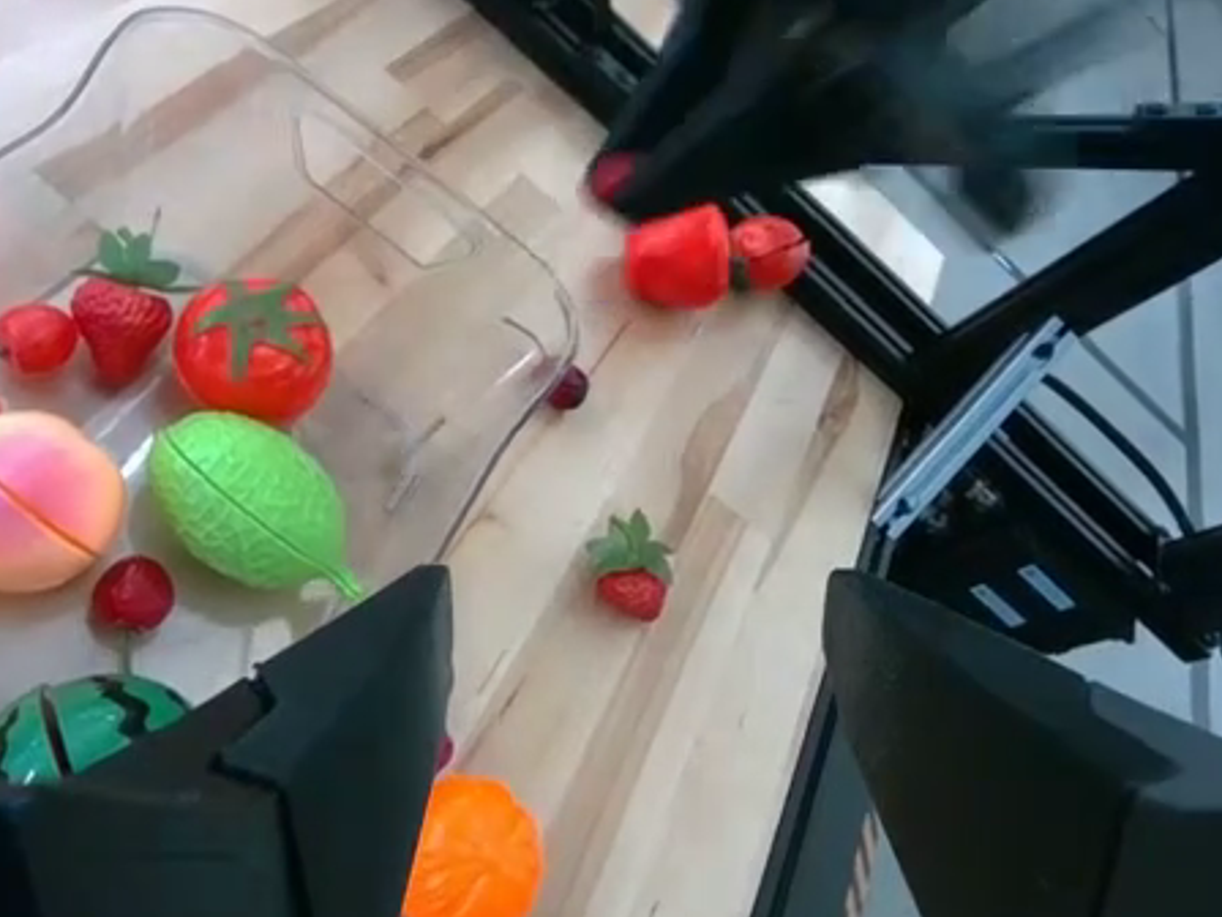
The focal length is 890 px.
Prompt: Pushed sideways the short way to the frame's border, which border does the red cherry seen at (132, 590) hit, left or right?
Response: Left

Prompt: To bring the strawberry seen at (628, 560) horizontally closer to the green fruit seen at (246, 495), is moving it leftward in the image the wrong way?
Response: No

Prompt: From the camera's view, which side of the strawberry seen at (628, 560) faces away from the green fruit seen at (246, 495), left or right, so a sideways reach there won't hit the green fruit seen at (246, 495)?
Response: Right

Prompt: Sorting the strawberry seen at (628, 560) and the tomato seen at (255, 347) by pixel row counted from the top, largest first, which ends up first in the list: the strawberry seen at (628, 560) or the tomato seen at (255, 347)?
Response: The strawberry

